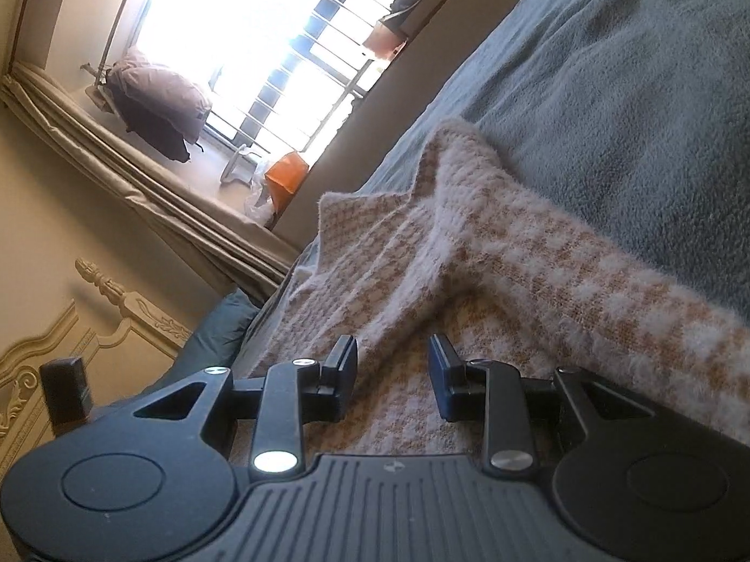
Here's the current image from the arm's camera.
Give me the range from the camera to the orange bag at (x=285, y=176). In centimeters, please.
174.9 cm
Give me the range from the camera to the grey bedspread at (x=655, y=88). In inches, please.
5.0 in
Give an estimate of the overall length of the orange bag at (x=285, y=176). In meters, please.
0.238 m
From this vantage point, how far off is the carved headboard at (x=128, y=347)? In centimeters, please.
133.2 cm
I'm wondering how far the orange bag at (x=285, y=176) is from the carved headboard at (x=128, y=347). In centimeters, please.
101.3 cm
